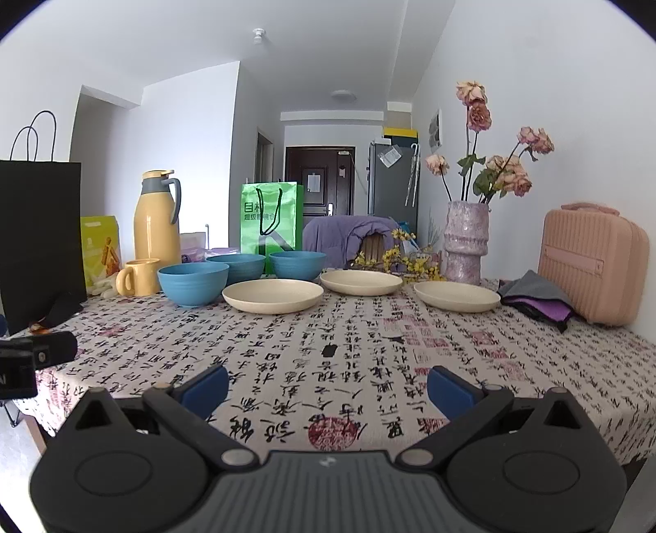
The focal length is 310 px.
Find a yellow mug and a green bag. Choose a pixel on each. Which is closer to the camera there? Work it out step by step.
Yellow mug: pixel (137, 280), depth ≈ 59.9 cm
Green bag: pixel (272, 208), depth ≈ 84.4 cm
Depths: 59.9 < 84.4
Closer to the camera: yellow mug
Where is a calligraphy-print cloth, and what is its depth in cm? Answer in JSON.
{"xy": [335, 374], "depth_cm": 33.3}
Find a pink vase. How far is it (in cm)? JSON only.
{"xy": [468, 221], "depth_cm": 76.2}
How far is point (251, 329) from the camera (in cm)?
45.3
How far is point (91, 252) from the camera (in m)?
0.597
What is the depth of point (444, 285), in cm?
72.1
